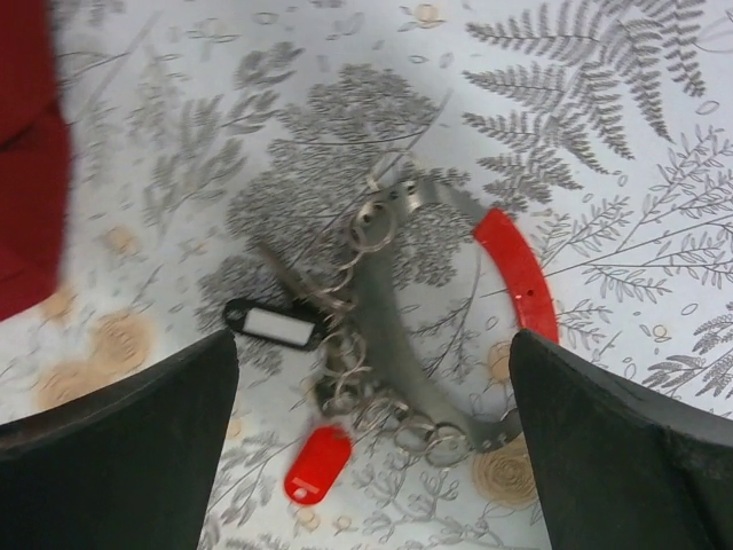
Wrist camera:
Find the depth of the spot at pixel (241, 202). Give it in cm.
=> Its depth is about 23.2 cm.
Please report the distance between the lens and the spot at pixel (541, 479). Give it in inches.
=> Roughly 4.8 in.
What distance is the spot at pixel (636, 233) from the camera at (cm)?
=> Roughly 22.3 cm.
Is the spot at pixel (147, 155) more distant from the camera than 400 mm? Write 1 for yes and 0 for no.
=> 0
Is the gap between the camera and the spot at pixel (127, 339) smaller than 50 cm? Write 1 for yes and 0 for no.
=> 1
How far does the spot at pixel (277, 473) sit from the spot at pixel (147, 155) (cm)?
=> Looks like 16.8 cm.
